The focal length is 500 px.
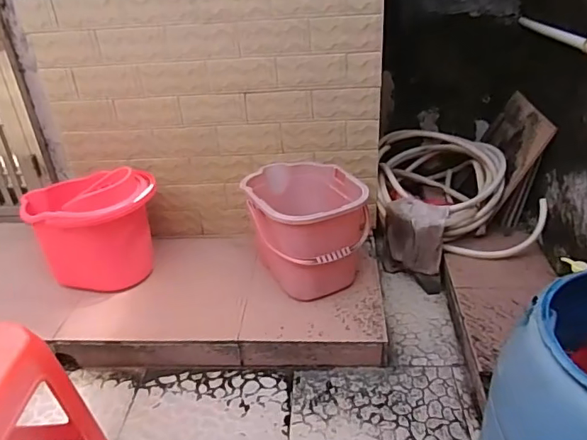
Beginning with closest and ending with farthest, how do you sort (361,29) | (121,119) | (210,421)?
(210,421), (361,29), (121,119)

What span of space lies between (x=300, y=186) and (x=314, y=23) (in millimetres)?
482

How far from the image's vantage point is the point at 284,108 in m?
1.450

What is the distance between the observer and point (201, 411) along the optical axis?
3.906 ft

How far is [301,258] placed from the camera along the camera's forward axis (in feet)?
4.210

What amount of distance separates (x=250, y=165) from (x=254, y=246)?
0.837 ft

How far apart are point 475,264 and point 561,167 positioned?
13.64 inches

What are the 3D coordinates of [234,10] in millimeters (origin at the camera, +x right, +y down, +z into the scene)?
(-155, -550, 1308)

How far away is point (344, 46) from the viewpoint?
4.402ft

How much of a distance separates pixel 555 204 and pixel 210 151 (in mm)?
1001

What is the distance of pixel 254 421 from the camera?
1.152 metres

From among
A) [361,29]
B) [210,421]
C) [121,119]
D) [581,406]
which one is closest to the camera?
[581,406]

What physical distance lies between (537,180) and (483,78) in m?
0.390

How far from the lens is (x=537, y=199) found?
149.8 centimetres

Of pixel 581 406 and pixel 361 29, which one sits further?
pixel 361 29

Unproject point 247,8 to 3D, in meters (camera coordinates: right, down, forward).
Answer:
(-0.122, -0.554, 1.305)

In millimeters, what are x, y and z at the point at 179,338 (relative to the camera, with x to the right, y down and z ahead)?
(-297, 308, 1291)

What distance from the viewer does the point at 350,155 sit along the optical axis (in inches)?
60.05

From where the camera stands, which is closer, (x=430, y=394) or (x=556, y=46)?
(x=430, y=394)

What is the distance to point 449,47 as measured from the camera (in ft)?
5.411

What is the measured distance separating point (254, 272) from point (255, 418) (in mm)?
430

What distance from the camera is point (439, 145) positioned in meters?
1.756

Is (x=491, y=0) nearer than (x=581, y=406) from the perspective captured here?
No
